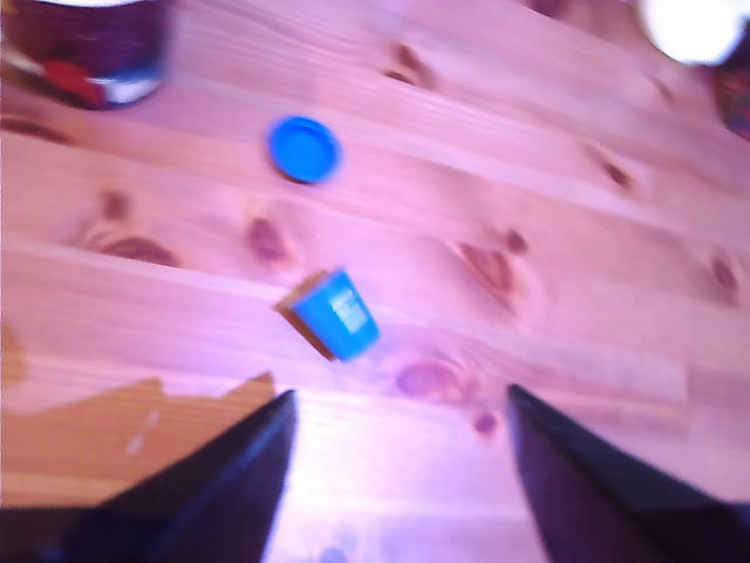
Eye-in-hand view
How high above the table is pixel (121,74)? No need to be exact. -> 0.03 m.
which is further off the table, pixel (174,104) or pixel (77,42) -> Pixel (77,42).
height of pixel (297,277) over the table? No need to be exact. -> 0.00 m.
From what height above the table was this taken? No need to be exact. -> 0.25 m.
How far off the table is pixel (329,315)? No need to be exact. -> 0.03 m.
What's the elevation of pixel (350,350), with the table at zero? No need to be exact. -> 0.02 m.
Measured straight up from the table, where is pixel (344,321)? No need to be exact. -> 0.03 m.
